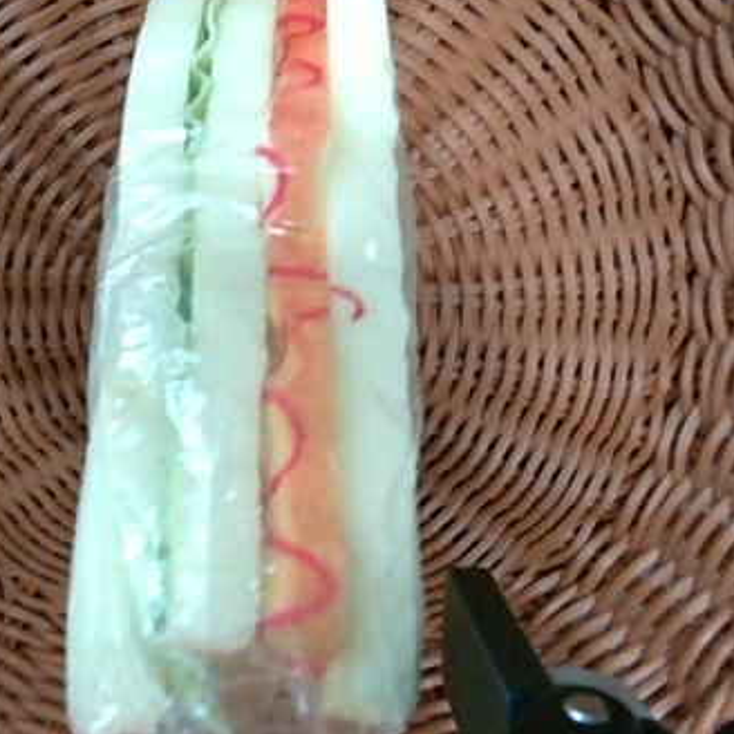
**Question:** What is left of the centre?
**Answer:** It is a sandwich in clear plastic wrap.

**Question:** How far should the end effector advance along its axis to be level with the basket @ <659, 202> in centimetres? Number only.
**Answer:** 5.8

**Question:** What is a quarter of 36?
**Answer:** A quarter of 36 is 9.

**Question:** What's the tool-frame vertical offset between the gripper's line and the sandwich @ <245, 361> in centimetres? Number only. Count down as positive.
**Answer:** -4.8

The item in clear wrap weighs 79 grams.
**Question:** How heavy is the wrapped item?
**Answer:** 79 grams

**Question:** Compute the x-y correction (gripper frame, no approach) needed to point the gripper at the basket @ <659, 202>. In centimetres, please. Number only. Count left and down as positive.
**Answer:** (-10.9, -6.8)

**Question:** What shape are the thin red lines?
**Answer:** Curved

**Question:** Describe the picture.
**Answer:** A plastic-wrapped sandwich lies on a brown woven surface, with a black gripper part at the bottom right.

